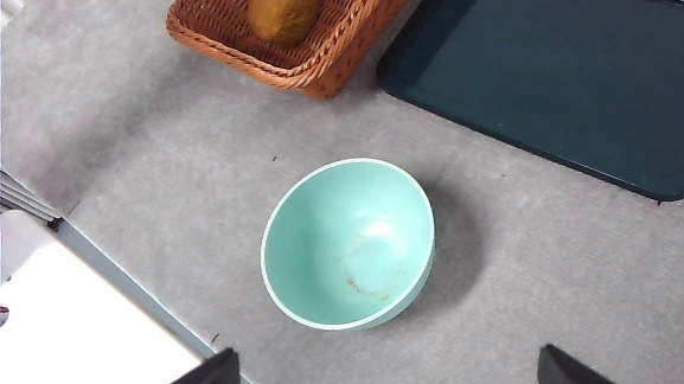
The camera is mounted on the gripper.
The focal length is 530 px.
Aligning the claw with the black tray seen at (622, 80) in the tool frame takes 0.17 m right and 0.04 m up.
The left/right displacement of the bowl seen at (349, 237) relative to the tool tip is 0.03 m left.
The remaining forward travel before the fingers are even with the bowl seen at (349, 237) is 0.28 m.
The approach-axis offset between the TCP and the black tray is 0.30 m.
